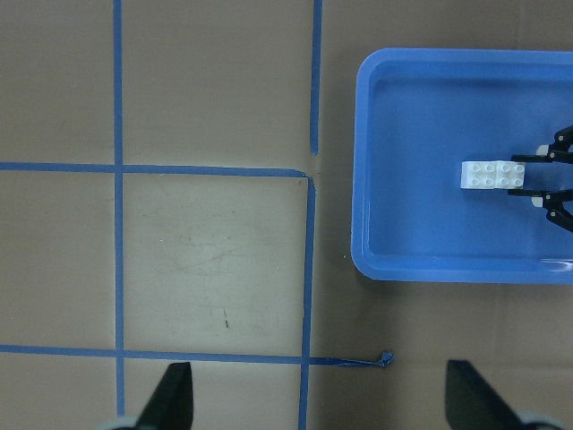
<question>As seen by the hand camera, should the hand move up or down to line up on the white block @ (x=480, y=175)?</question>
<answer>Up.</answer>
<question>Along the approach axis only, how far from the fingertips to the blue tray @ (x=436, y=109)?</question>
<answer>Approx. 14.1 inches.</answer>
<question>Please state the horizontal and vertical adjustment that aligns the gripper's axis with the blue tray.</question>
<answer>Right 6.4 inches, up 5.8 inches.</answer>
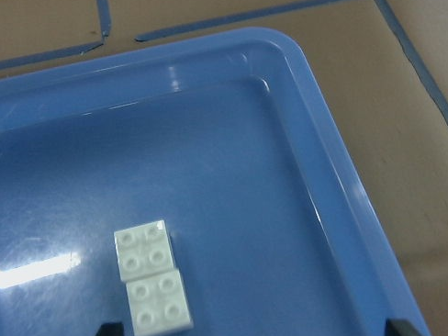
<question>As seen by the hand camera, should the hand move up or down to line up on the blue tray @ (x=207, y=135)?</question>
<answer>Up.</answer>
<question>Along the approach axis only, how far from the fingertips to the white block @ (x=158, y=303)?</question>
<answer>Approx. 3.6 inches.</answer>
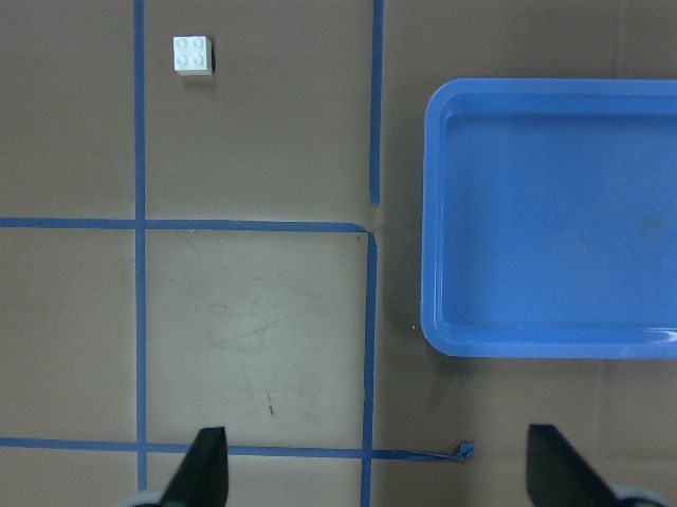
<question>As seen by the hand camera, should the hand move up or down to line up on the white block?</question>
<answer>Up.</answer>
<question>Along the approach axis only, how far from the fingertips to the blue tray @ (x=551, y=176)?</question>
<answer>Approx. 13.7 inches.</answer>
